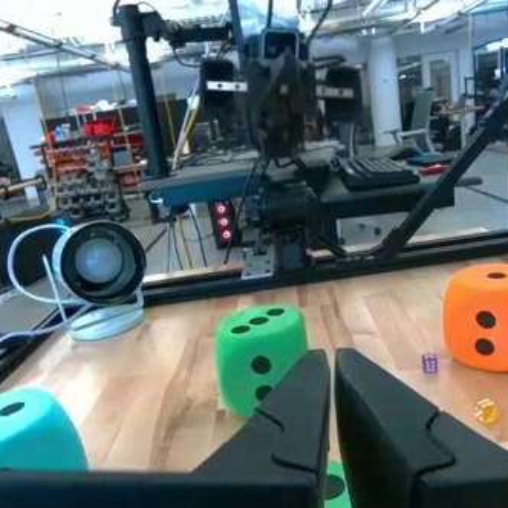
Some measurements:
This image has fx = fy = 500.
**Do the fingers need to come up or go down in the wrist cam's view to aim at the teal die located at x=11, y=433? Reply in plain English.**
For the fingers to point right at the teal die located at x=11, y=433, the wrist-cam view says move down.

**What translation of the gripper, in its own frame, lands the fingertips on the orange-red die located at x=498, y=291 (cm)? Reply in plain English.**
The hand-frame displacement from the fingertips to the orange-red die located at x=498, y=291 is 17.3 centimetres to the right, 10.1 centimetres down and 30.5 centimetres forward.

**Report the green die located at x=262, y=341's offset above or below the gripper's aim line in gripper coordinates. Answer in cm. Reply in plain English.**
In gripper coordinates, the vertical correction needed to align with the green die located at x=262, y=341 is 13.4 centimetres down.

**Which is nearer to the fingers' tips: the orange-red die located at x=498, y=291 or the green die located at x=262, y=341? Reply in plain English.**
Between the orange-red die located at x=498, y=291 and the green die located at x=262, y=341, my fingertips are closest to the green die.

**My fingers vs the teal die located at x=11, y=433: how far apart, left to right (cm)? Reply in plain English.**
The horizontal offset in the image from the tool tip to the teal die located at x=11, y=433 is 18.9 centimetres to the left.

